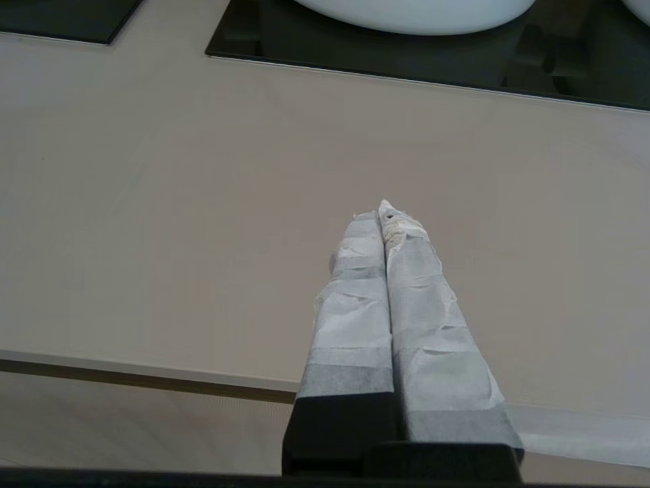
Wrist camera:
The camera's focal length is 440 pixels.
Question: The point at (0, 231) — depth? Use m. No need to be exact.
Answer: 0.27

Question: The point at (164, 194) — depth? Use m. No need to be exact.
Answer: 0.29

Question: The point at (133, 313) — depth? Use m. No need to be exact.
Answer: 0.25

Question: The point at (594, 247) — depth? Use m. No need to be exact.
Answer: 0.28

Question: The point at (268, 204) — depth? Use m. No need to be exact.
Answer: 0.29

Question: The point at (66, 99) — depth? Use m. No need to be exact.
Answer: 0.34

